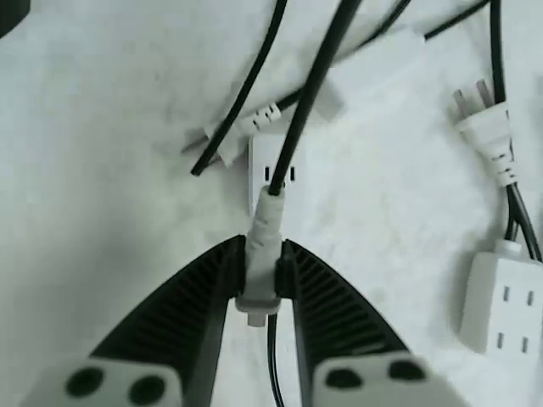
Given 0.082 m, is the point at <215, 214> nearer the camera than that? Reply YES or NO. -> NO
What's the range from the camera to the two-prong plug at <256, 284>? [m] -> About 0.124 m.
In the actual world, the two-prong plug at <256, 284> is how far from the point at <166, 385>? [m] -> Around 0.055 m.
